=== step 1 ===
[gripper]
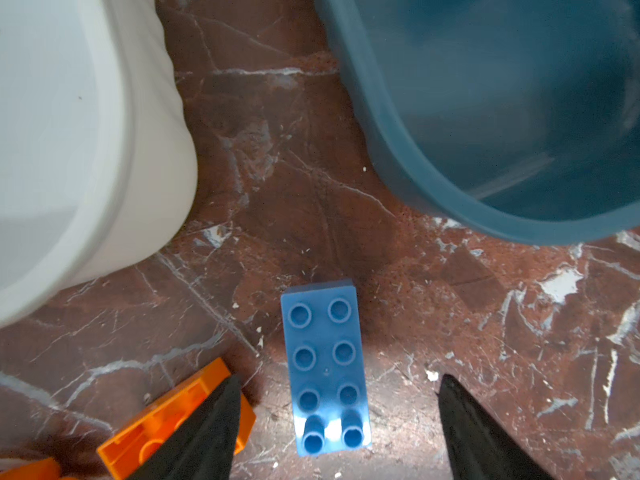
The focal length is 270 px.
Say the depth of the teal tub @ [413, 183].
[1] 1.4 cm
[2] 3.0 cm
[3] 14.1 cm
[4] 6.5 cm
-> 4
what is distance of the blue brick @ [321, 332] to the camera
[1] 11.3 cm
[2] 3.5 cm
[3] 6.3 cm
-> 1
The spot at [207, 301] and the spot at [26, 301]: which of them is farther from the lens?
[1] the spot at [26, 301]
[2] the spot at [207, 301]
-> 2
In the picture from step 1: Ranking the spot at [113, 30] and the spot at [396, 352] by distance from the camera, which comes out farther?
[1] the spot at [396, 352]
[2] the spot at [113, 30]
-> 1
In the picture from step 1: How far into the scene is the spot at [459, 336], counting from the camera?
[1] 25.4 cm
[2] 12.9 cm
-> 2
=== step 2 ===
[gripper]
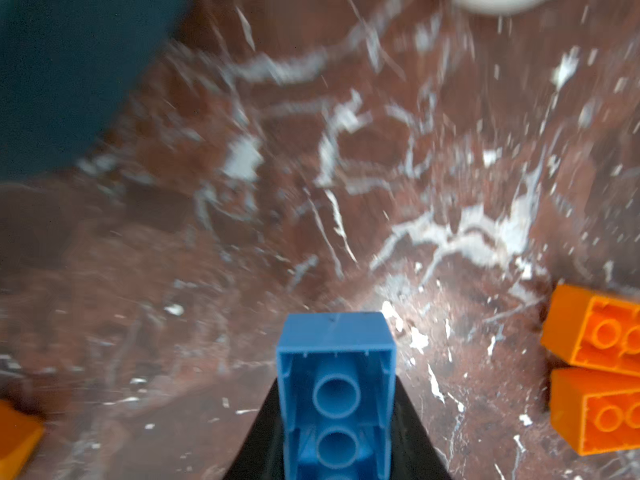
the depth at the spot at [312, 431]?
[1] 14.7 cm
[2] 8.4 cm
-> 2
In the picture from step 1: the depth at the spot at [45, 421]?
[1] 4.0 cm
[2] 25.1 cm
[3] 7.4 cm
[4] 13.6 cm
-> 4
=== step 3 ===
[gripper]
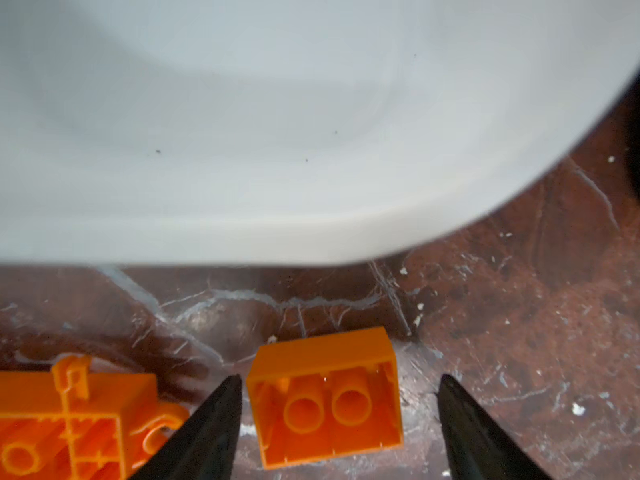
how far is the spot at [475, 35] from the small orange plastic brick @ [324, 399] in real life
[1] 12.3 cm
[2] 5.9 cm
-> 1
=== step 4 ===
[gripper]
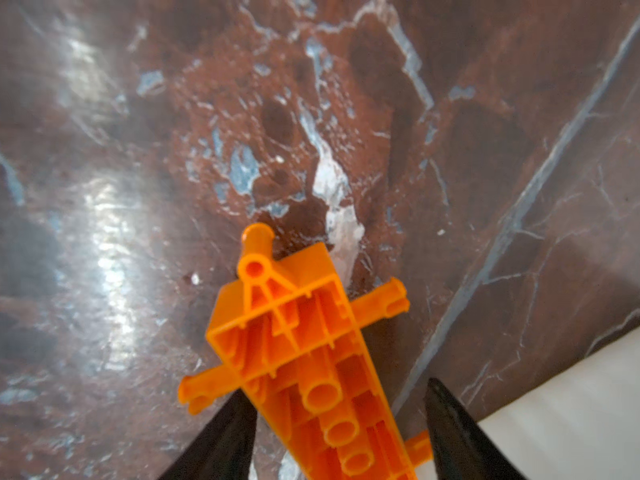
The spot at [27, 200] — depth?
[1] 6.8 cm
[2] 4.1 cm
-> 1
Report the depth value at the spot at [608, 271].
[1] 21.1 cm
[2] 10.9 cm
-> 2
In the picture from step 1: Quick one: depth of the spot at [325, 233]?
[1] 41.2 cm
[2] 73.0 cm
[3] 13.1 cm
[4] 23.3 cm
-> 3
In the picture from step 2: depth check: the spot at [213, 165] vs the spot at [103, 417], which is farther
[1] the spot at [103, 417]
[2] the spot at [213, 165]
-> 1
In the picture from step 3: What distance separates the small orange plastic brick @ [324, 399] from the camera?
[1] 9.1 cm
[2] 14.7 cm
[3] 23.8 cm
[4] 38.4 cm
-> 1
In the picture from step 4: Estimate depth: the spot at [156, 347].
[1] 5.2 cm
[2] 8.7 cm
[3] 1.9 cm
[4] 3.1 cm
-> 2
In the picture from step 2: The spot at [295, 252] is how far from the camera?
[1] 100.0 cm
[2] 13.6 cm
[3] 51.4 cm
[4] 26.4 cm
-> 2
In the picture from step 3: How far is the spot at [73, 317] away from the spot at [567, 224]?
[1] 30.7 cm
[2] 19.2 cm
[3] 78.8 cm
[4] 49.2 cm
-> 2
